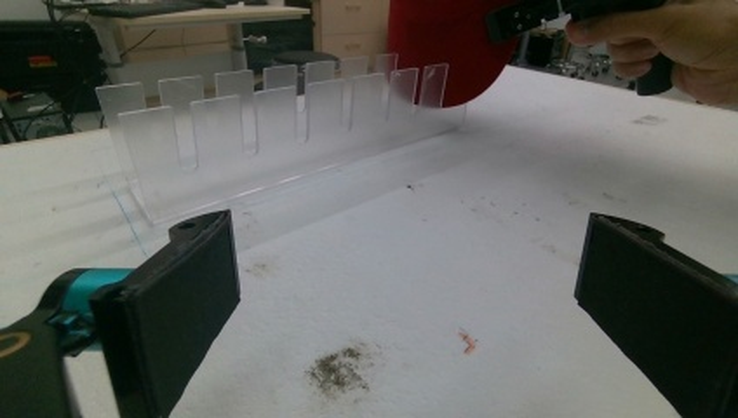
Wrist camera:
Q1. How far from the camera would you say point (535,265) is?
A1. 200 millimeters

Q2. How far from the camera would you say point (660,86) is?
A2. 290 millimeters

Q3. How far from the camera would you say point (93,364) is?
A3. 120 millimeters

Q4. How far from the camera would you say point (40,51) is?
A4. 1851 millimeters

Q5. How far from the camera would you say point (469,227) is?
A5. 231 millimeters

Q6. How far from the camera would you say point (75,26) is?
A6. 1875 millimeters

